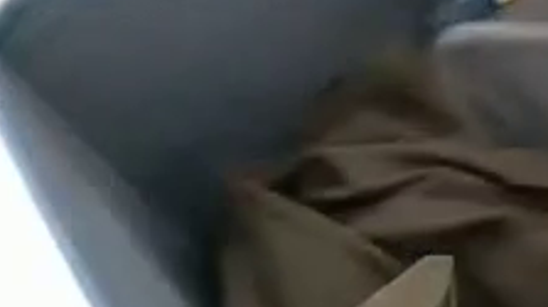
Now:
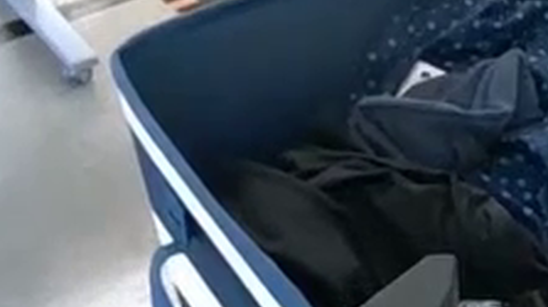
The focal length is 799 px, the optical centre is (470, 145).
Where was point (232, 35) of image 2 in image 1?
out of view
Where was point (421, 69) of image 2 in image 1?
out of view
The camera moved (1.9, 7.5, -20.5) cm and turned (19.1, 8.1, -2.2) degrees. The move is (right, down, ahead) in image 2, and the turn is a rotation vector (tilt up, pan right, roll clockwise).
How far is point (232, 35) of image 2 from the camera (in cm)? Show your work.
Match in image 1: out of view, so can't triangulate
Depth ≈ 45.9 cm
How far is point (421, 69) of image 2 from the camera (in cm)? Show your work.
Match in image 1: out of view, so can't triangulate
Depth ≈ 52.3 cm
